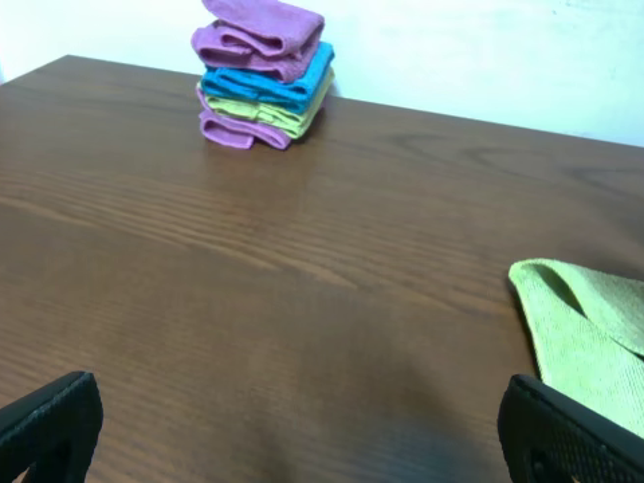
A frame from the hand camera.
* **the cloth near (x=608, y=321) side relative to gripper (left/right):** right
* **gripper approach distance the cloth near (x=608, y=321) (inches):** 7.1
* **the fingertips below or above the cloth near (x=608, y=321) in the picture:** below
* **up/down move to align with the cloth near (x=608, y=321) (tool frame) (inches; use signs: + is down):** 4.4
